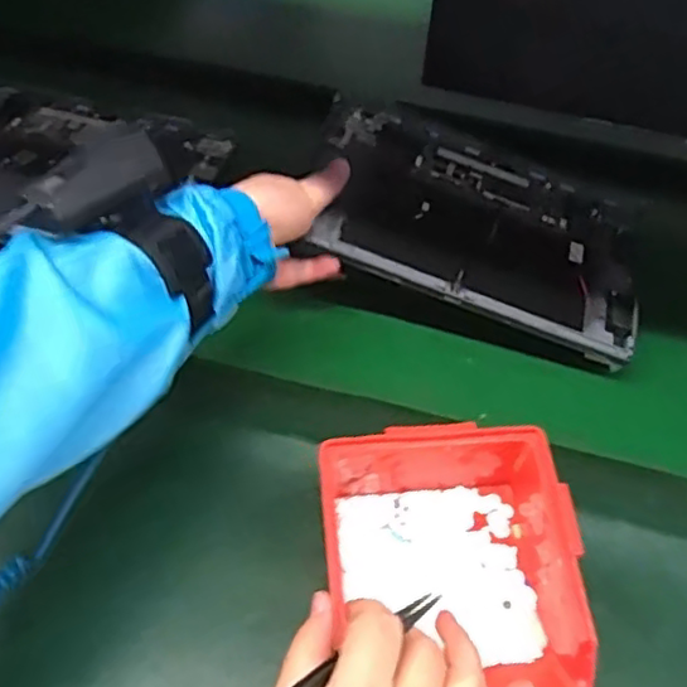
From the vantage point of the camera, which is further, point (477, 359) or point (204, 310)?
point (477, 359)

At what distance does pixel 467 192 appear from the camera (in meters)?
0.561

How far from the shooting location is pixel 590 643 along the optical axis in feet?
1.130

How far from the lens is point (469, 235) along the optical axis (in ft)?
1.778

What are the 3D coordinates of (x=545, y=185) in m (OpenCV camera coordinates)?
(0.156, -0.121, 0.579)

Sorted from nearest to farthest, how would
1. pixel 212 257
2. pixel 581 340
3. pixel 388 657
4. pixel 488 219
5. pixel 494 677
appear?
pixel 388 657, pixel 494 677, pixel 212 257, pixel 581 340, pixel 488 219

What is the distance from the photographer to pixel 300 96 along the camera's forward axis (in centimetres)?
67.3

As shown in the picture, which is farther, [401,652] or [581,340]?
[581,340]

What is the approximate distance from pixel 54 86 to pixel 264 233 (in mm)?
337

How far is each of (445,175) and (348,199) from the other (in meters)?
0.084

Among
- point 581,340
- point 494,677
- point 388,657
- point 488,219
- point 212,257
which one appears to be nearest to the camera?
point 388,657

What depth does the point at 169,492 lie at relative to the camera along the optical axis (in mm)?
446

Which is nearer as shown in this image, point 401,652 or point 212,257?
point 401,652

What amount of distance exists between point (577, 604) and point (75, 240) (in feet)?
0.989

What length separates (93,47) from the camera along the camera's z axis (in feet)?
2.408

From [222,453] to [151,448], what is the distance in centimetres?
4.2

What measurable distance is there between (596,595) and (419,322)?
0.214m

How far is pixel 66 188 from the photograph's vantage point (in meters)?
0.378

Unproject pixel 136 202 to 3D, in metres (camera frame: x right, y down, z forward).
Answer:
(-0.107, -0.074, 0.402)

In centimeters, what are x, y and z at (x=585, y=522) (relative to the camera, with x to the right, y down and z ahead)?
(14.2, 10.5, 43.7)

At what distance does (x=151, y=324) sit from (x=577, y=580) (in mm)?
240

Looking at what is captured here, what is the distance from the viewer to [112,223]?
394 millimetres

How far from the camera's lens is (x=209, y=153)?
61.9 centimetres
